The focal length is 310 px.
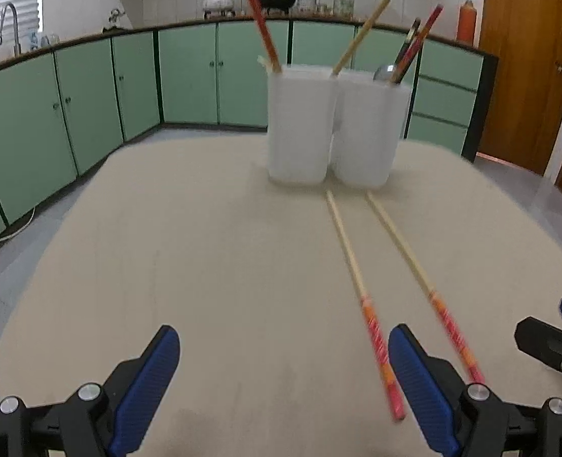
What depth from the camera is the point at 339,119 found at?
30.8 centimetres

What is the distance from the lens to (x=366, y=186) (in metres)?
0.350

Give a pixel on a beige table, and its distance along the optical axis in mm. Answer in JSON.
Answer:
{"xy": [207, 298], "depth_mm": 208}

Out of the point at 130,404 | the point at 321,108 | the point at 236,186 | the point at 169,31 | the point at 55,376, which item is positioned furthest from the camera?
the point at 169,31

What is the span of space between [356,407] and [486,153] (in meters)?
2.617

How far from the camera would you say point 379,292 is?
216 mm

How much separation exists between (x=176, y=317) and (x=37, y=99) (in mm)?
1490

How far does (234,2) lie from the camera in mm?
1931

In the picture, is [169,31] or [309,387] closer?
[309,387]

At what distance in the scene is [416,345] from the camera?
0.311 ft

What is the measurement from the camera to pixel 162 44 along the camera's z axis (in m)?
1.764

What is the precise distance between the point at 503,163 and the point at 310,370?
2.650 metres

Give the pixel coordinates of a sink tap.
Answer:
[15,31]

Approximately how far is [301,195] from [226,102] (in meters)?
1.834

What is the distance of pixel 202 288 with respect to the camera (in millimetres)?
215

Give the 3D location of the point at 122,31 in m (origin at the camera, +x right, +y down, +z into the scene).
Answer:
(-0.952, -1.211, 1.429)

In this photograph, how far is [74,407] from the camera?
0.193ft

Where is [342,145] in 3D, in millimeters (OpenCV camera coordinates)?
(67, -92, 331)

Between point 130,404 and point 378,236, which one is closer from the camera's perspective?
point 130,404
